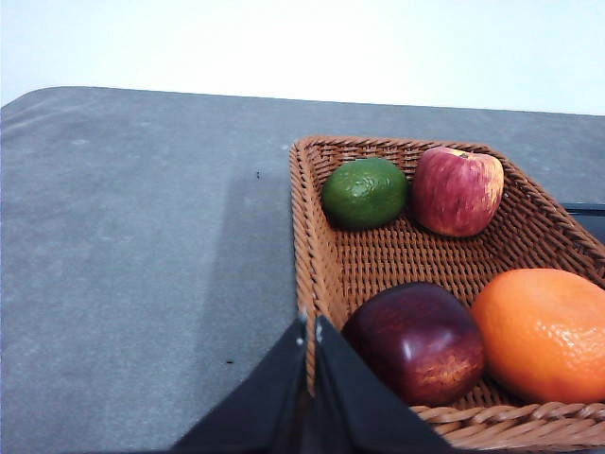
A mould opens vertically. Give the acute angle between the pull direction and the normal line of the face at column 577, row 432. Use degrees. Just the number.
26
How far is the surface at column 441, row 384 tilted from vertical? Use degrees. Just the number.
23
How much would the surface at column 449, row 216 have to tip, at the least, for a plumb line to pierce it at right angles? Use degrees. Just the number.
89
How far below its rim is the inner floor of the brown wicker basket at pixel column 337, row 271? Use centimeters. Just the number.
5
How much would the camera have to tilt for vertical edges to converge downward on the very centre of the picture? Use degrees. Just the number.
57
